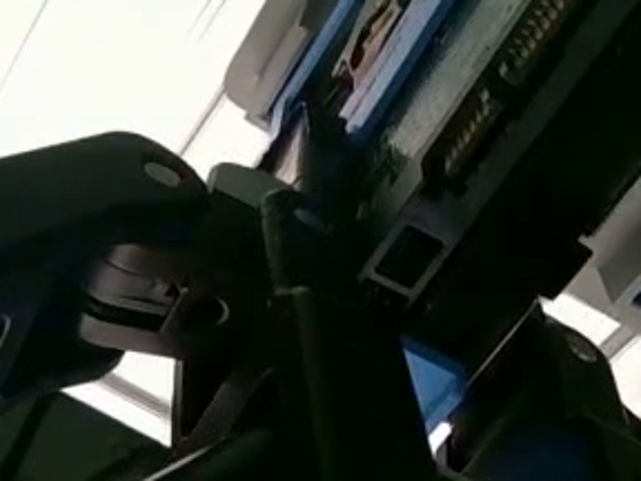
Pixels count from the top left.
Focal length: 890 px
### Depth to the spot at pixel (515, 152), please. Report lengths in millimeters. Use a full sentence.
The camera depth at the spot at pixel (515, 152) is 106 mm.

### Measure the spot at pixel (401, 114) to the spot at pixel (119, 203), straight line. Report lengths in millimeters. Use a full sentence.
The vector from the spot at pixel (401, 114) to the spot at pixel (119, 203) has a length of 50 mm.

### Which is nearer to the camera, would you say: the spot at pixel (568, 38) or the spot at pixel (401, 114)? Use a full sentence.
Out of the spot at pixel (568, 38) and the spot at pixel (401, 114), closest to the camera is the spot at pixel (568, 38).

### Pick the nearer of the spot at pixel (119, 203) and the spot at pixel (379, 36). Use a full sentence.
When the spot at pixel (119, 203) and the spot at pixel (379, 36) are compared by distance to the camera, the closer is the spot at pixel (119, 203).

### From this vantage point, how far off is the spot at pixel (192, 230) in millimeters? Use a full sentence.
Seen from the camera, the spot at pixel (192, 230) lies at a depth of 110 mm.

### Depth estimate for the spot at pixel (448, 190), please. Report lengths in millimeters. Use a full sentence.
By my estimate, the spot at pixel (448, 190) is 111 mm from the camera.

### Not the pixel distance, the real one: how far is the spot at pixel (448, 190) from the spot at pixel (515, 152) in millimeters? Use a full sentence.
From the spot at pixel (448, 190) to the spot at pixel (515, 152) it is 10 mm.

